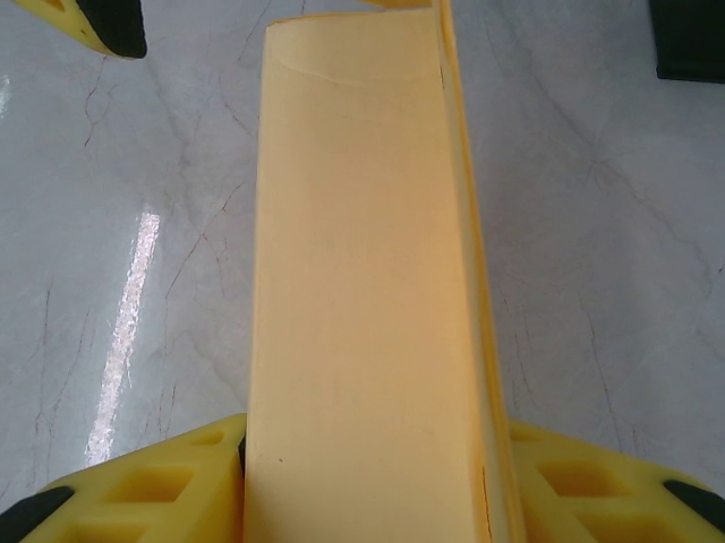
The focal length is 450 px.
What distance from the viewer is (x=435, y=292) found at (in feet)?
0.252

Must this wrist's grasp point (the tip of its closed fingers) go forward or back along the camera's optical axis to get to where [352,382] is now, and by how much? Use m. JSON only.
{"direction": "back", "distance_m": 0.020}

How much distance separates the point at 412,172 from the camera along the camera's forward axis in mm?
85

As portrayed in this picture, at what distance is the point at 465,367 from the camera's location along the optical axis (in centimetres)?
7.2

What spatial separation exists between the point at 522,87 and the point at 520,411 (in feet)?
0.511

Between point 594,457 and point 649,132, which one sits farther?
point 649,132

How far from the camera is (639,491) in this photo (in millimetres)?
61

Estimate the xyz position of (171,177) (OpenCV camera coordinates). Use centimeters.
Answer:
(-8.5, -4.4, 20.2)

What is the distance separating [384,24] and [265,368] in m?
0.077

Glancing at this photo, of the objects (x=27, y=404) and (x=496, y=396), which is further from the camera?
(x=27, y=404)

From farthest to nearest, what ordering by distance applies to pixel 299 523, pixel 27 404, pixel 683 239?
pixel 683 239
pixel 27 404
pixel 299 523

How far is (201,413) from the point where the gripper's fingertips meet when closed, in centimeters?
10.0

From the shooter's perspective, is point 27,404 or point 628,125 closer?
point 27,404

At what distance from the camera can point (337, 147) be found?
0.088 m

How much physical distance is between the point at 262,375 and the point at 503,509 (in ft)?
0.137

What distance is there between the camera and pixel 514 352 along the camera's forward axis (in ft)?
0.584

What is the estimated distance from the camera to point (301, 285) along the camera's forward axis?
0.261 feet

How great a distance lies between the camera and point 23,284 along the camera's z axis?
0.185m

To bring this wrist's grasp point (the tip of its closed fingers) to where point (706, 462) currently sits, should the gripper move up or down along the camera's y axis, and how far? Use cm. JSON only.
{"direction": "down", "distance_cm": 3.6}

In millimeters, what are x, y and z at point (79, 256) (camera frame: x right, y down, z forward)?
(-119, -7, 189)

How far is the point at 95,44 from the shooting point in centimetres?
10.0

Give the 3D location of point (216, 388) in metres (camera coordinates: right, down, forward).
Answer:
(-0.054, 0.045, 0.172)

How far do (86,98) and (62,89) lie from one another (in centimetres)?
1.4

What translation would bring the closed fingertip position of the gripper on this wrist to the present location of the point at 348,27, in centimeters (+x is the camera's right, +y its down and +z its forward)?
(-0.3, -8.9, 0.4)

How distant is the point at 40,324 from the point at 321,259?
15.9cm

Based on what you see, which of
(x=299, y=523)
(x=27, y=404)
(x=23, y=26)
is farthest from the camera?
(x=23, y=26)

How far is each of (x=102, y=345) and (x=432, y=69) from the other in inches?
6.37
